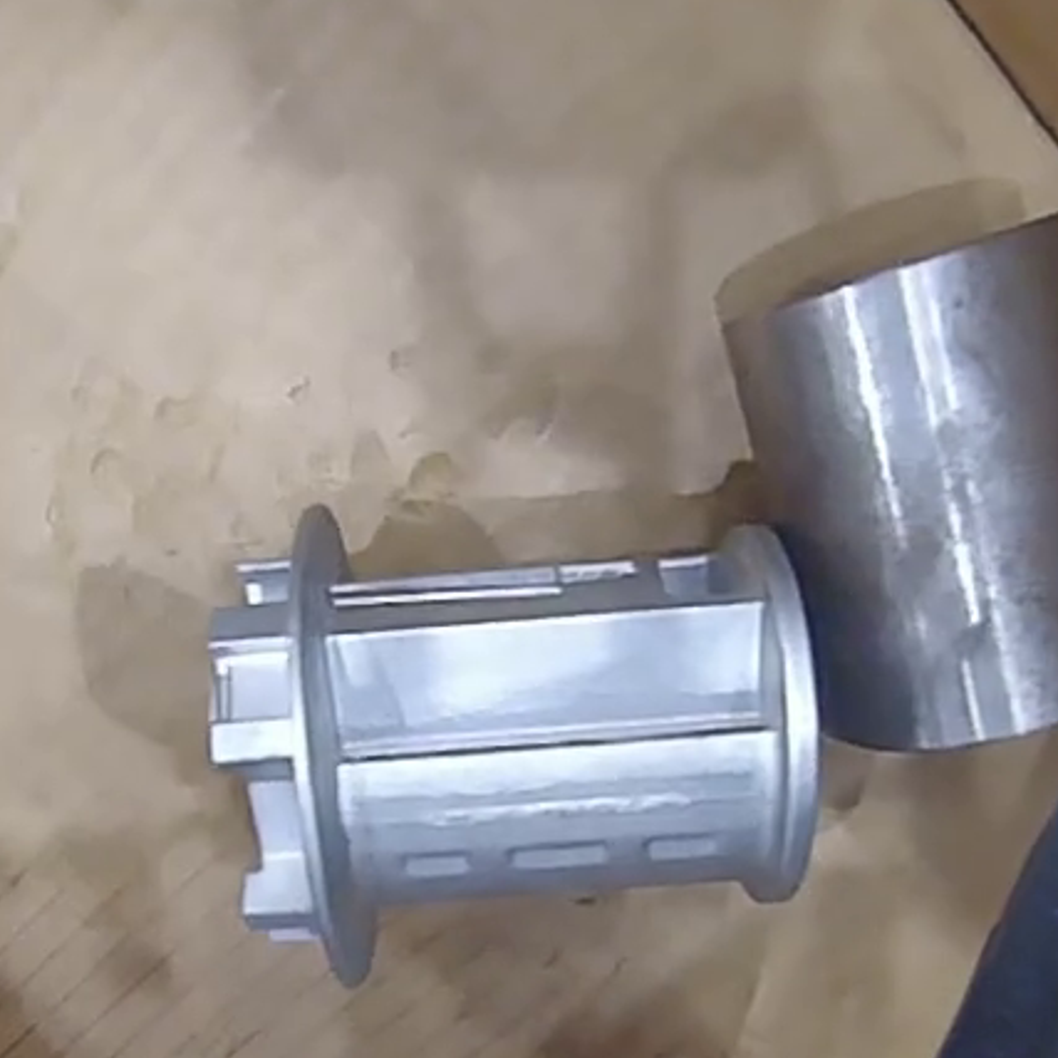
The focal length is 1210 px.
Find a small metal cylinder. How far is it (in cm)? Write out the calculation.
Pixel: (925, 412)
Opposite edges: (897, 265), (1009, 738)
Apparent span = √((1009 − 897)² + (738 − 265)²) = 486 px
Actual span ≈ 5.5 cm
Distance = focal length × actual span ÷ apparent span = 1210 × 5.5 ÷ 486 = 13.7 cm
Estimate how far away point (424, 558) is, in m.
0.17
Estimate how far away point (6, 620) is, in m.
0.18
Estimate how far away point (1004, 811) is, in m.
0.17
